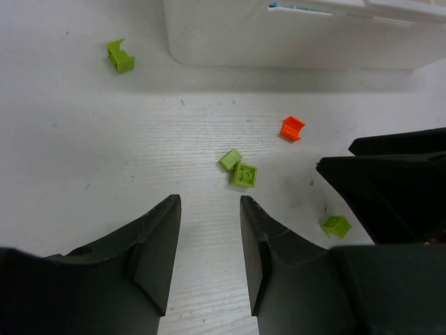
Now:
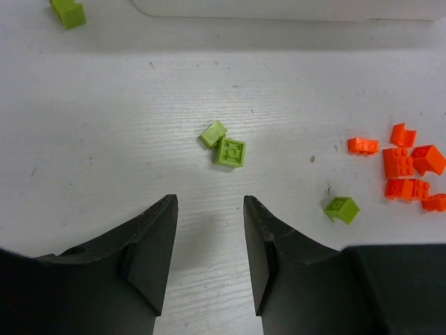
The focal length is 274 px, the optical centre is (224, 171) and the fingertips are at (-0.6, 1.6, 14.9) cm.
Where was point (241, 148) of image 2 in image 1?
[254, 172]
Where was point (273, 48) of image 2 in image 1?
[280, 90]
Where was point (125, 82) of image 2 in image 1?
[161, 115]
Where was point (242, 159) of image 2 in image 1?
[254, 181]
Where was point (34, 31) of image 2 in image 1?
[94, 75]
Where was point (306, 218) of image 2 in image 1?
[305, 233]
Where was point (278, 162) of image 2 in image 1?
[283, 185]
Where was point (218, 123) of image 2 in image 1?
[235, 151]
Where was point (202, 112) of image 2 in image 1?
[222, 141]
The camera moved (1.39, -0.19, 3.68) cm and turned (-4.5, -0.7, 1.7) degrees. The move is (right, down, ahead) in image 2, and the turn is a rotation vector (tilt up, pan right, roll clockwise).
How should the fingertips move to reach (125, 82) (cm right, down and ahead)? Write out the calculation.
In image 1: (161, 115)
Lens distortion: small
Corrected for the turn = (161, 115) rotated by (4.5, 0.7, -1.7) degrees = (161, 94)
Parallax in x = 161 - 125 = 36 px
Pixels from centre = 161 - 224 = -63 px
Depth = (focal length · move right - pixels from centre · move ahead) / parallax = (274 · 1.39 - (-63) · 3.68) / 36 = (380.86 - (-231.84)) / 36 = 612.7 / 36 = 17.0 cm
Right of the camera = (x - centre x) · depth / focal length = (125 - 224) · 17.0 / 274 = -6.1 cm
Down from the camera = (y - centre y) · depth / focal length = (82 - 171) · 17.0 / 274 = -5.5 cm
Offset = (right, down, depth) - fingertips = (-6.1, -5.5, 17.0) - (-0.6, 1.6, 14.9) = (-5.5, -7.1, 2.1) cm
Between the fingers? no
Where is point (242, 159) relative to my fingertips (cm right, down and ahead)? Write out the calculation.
In image 1: (254, 181)
Lens distortion: small
Corrected for the turn = (254, 181) rotated by (4.5, 0.7, -1.7) degrees = (257, 159)
Parallax in x = 257 - 242 = 15 px
Pixels from centre = 257 - 224 = 33 px
Depth = (focal length · move right - pixels from centre · move ahead) / parallax = (274 · 1.39 - 33 · 3.68) / 15 = (380.86 - 121.44) / 15 = 259.42 / 15 = 17.3 cm
Right of the camera = (x - centre x) · depth / focal length = (242 - 224) · 17.3 / 274 = 1.1 cm
Down from the camera = (y - centre y) · depth / focal length = (159 - 171) · 17.3 / 274 = -0.8 cm
Offset = (right, down, depth) - fingertips = (1.1, -0.8, 17.3) - (-0.6, 1.6, 14.9) = (1.7, -2.4, 2.4) cm
Between the fingers? no
